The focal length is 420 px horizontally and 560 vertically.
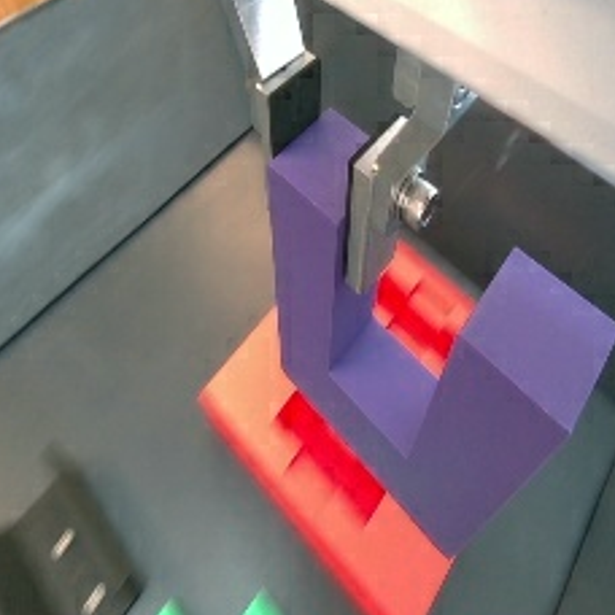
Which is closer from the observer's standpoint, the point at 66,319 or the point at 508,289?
the point at 508,289

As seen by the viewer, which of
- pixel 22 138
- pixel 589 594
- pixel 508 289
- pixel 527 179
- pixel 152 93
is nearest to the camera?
pixel 508 289

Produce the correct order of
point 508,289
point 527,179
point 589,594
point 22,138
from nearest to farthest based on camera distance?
point 508,289 < point 589,594 < point 527,179 < point 22,138

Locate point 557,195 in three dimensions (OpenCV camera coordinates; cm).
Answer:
(23.9, -8.0, 40.2)

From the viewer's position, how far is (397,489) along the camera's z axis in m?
0.18

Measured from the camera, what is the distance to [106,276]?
0.50m

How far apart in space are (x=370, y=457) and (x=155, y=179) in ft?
1.49

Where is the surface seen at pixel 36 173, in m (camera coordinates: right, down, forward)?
(-0.307, -0.113, 0.471)

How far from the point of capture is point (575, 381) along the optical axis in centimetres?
10.4

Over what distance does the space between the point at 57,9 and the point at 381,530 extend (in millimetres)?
545

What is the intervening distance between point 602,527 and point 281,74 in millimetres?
418

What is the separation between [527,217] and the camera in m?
0.43

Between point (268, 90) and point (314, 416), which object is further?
point (314, 416)

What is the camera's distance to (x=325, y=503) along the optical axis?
343mm

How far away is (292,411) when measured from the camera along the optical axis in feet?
1.25

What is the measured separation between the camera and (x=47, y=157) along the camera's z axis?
1.564 ft

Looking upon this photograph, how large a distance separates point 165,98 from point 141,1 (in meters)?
0.09

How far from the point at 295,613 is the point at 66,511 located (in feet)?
0.73

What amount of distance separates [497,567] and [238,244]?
37.9 cm

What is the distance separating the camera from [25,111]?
0.47 m

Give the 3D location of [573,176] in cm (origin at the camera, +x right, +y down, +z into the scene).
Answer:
(24.4, -9.0, 38.6)

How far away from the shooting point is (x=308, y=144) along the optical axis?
14.3 centimetres

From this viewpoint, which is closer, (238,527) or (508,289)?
(508,289)
